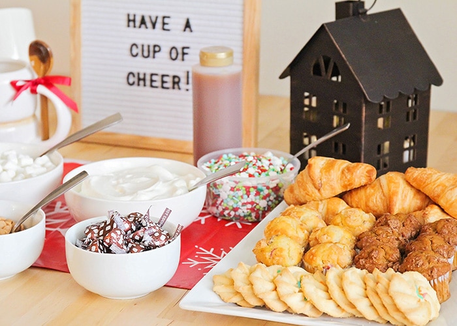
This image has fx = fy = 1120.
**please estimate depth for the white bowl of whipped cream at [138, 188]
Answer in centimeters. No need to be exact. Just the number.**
132

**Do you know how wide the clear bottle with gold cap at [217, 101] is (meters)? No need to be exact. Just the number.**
0.06

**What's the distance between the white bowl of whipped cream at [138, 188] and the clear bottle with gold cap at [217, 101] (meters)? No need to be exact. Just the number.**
0.21

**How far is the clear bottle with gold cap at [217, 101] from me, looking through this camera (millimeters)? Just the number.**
1470

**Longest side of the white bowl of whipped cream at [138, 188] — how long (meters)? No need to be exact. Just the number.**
0.16

